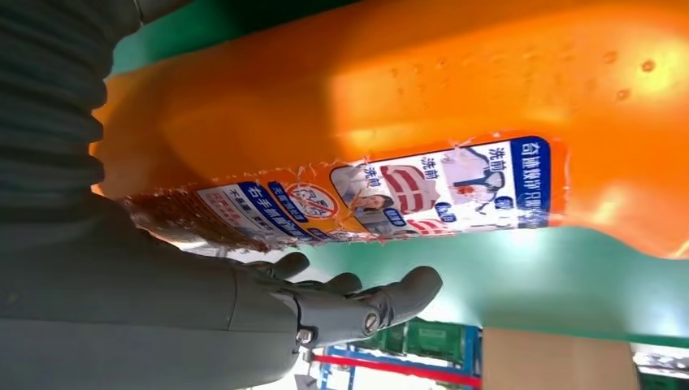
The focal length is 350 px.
Prompt: Which has more distance from the camera: point (607, 244) or point (621, 373)?
Response: point (621, 373)

Prompt: Measure point (621, 373) to point (607, 244), straight line.
Response: 38.2 centimetres

